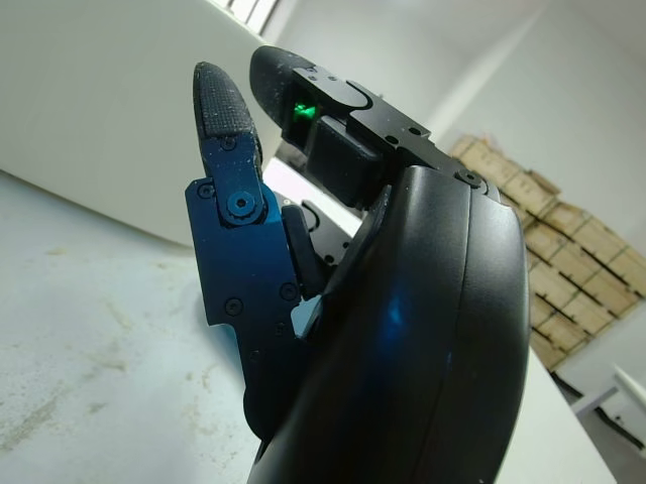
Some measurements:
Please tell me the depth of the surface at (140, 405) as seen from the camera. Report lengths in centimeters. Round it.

About 15 centimeters

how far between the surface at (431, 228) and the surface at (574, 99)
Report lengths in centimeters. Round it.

About 373 centimeters

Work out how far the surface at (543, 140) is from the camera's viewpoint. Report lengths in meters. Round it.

About 2.79 meters

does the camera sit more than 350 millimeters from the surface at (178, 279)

No

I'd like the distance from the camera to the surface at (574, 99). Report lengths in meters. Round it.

About 2.68 meters

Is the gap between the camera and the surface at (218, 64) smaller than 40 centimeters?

Yes

